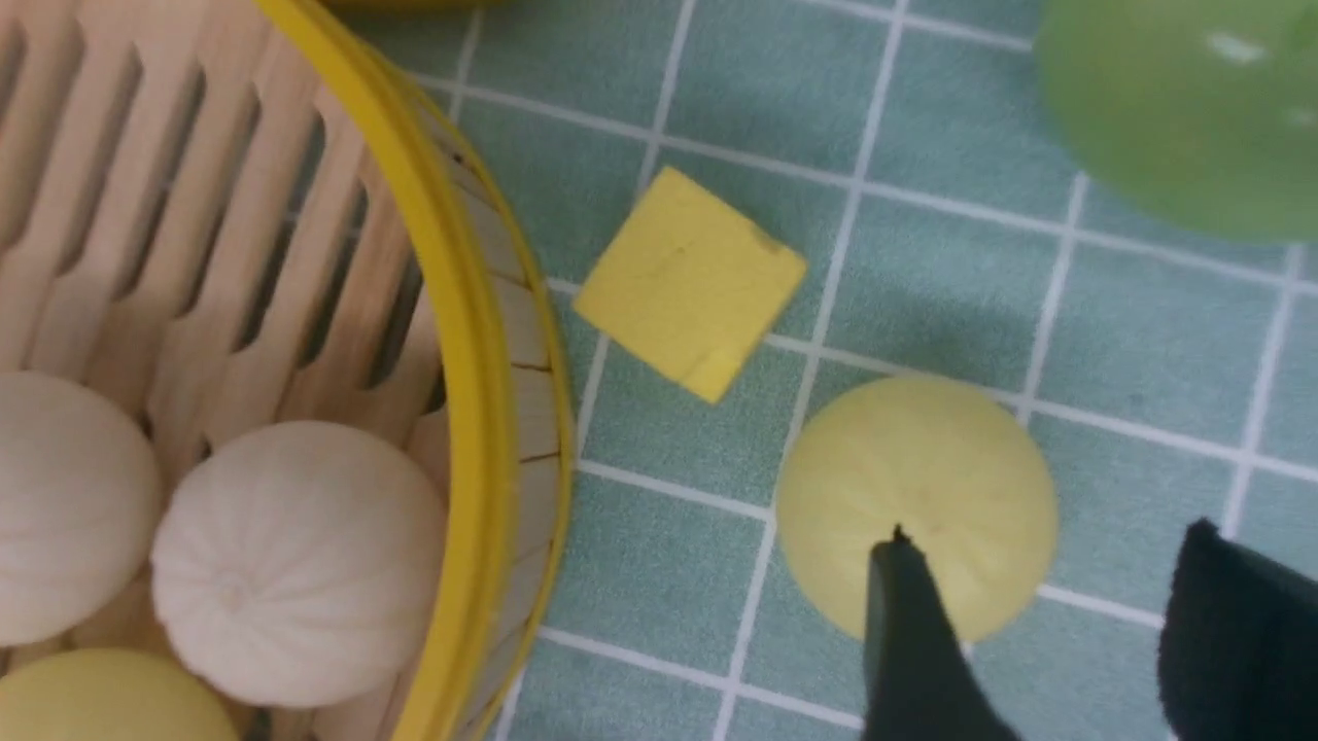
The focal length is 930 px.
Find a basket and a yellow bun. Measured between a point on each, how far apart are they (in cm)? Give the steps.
Basket: pixel (244, 183), depth ≈ 19.8 cm
Yellow bun: pixel (917, 459), depth ≈ 17.5 cm
Gap across the image ≈ 14.8 cm
Depth gap = 19.8 − 17.5 = 2.3 cm
Total distance = √(gap across the image² + depth gap²) = √(14.8² + 2.3²) = 15.0 cm
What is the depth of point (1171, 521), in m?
0.205
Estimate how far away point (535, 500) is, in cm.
18.4
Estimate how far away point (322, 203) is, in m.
0.194
